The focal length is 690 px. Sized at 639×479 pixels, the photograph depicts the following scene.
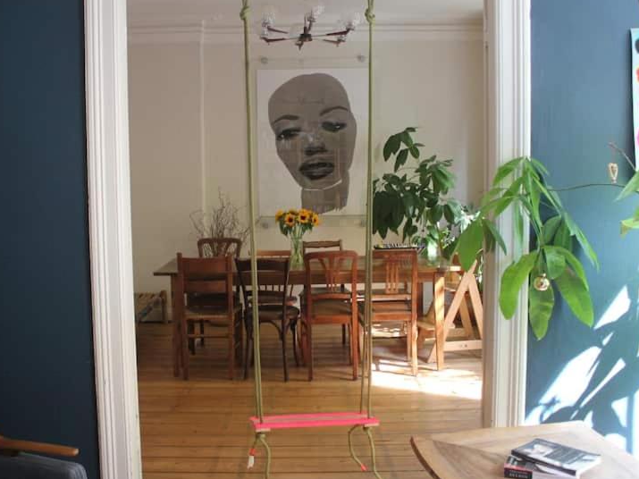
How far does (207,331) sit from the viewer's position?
620 centimetres

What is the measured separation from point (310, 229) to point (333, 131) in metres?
1.61

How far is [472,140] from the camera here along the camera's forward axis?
6724 mm

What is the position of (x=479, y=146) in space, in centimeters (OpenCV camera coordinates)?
(156, -91, 676)

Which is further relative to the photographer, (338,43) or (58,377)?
(338,43)

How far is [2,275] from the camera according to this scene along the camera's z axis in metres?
2.73

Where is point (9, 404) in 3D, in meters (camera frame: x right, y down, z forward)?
(-1.28, 0.68, 2.78)

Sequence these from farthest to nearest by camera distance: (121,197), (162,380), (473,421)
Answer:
(162,380) > (473,421) > (121,197)

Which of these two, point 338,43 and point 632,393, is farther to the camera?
point 338,43

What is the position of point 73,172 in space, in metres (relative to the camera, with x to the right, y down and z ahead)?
(-0.98, -0.27, 2.68)

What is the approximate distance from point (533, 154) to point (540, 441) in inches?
43.0

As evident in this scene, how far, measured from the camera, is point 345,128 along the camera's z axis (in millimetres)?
6607

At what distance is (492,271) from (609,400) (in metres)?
0.70

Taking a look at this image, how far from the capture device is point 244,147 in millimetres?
6569

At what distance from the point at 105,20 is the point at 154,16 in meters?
3.81

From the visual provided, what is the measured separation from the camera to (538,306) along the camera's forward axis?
254 centimetres

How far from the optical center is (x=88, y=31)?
2619 millimetres

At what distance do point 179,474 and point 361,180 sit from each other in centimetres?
384

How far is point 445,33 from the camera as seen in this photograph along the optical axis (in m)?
6.63

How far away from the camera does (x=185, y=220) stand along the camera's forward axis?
21.6ft

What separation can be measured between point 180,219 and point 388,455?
3633 millimetres

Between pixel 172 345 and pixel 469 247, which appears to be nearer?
pixel 469 247

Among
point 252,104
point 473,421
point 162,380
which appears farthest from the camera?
point 252,104
